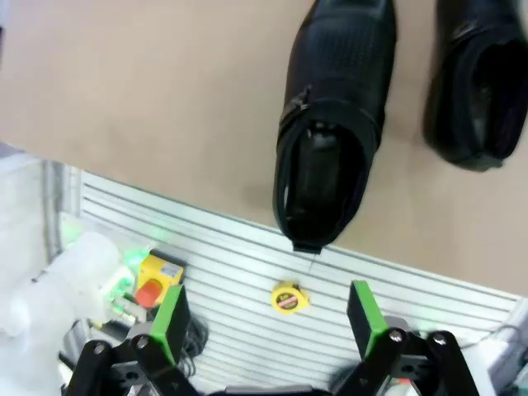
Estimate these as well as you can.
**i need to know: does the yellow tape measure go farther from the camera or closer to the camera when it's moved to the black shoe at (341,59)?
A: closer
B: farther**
A

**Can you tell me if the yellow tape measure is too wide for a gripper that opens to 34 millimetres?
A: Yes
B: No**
A

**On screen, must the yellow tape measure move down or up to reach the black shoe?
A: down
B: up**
B

